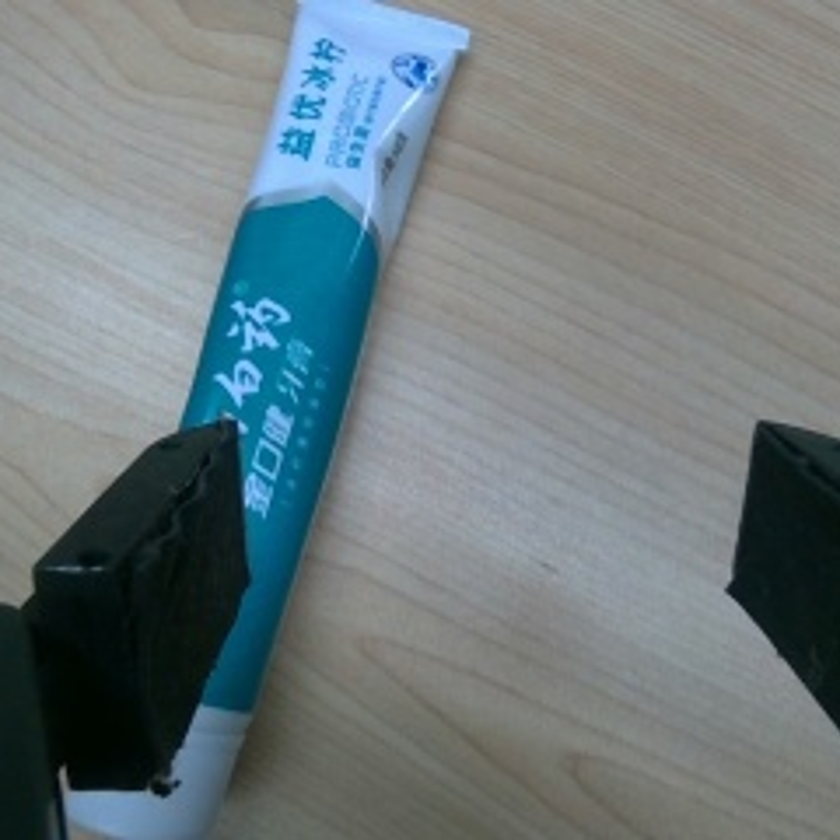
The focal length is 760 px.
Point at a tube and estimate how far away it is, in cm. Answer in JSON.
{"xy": [288, 351], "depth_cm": 15.7}
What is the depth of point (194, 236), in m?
0.19
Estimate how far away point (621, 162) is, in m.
0.20
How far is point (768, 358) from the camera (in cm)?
18.5
